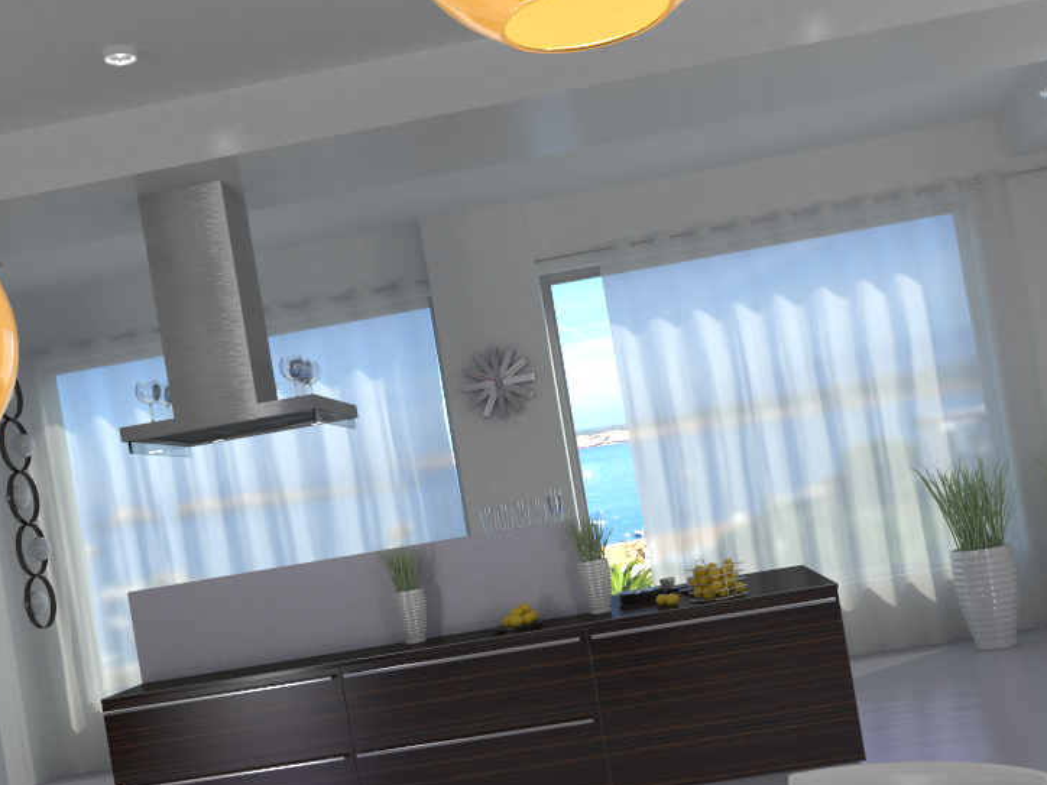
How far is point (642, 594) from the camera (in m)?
6.220
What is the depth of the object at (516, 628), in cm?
583.5
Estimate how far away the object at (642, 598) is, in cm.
623.0
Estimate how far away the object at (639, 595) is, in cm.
623.0
